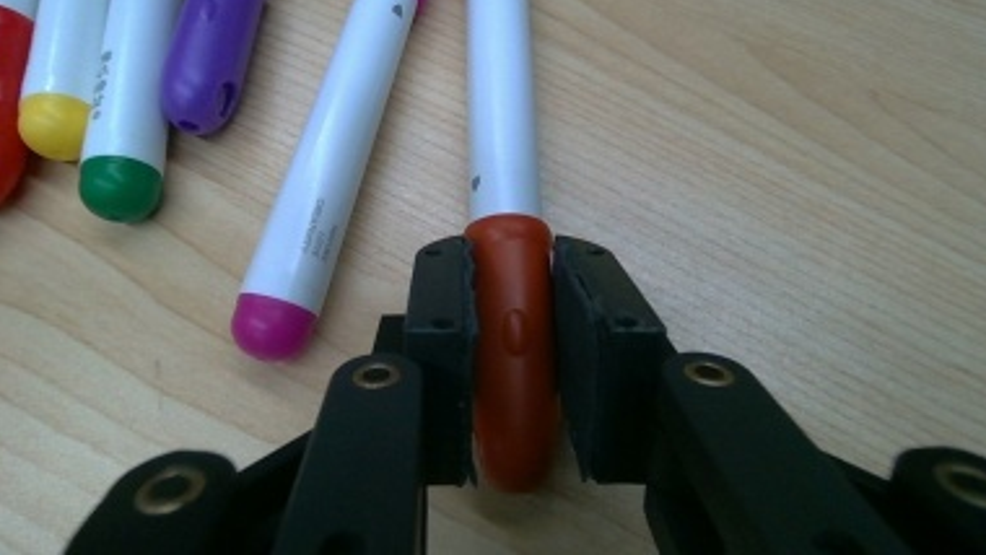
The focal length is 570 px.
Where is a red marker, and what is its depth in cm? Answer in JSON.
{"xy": [504, 128], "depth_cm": 10.4}
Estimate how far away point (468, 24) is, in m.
0.13
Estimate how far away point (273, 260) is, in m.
0.10
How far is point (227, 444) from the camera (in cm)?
10.3
